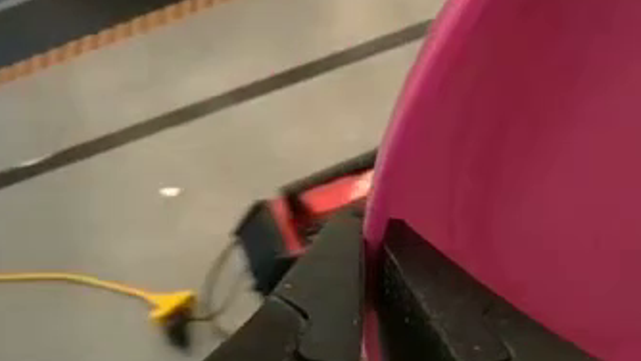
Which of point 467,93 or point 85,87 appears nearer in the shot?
point 467,93

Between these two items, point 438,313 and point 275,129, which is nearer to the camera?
point 438,313

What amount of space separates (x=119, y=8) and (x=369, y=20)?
0.974 metres

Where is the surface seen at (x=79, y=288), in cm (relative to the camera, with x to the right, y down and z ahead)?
(-60.4, 27.0, 157.1)

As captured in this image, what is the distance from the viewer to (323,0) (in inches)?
84.60

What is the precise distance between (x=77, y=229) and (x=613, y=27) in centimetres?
174.9

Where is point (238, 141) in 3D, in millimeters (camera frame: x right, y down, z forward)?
(-238, -117, 1813)

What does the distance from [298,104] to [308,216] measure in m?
0.801

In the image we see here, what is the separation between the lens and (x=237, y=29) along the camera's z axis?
2129 millimetres

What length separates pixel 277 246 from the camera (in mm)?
1089

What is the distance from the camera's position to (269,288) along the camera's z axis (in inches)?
43.60

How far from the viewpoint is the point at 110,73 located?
209.3 cm

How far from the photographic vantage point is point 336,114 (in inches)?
71.47

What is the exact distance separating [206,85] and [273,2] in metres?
0.441

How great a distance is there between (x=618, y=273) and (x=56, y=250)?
5.649ft

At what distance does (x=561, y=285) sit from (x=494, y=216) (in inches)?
1.00

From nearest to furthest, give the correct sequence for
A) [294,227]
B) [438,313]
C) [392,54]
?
[438,313], [294,227], [392,54]

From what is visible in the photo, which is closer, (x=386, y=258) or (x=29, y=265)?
(x=386, y=258)

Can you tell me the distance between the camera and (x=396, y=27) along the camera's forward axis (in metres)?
1.990

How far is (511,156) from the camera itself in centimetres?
11.9

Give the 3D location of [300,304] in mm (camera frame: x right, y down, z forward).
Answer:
(-2, 14, 73)

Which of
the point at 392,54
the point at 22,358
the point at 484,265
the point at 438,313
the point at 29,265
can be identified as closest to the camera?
the point at 438,313

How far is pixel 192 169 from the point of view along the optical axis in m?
1.770
